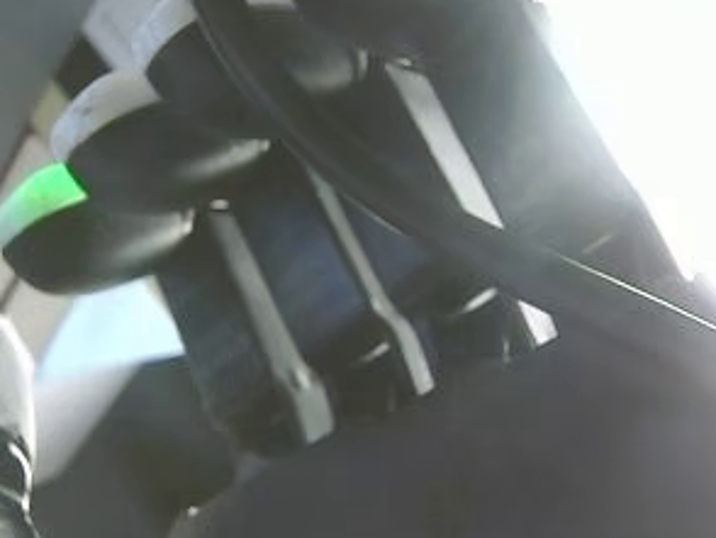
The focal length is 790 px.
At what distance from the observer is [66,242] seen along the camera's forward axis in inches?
4.45

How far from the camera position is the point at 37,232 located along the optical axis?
112 mm

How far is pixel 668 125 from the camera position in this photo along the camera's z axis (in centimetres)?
50.0

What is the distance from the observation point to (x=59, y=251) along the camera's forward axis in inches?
4.48

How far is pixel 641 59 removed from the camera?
1.615ft
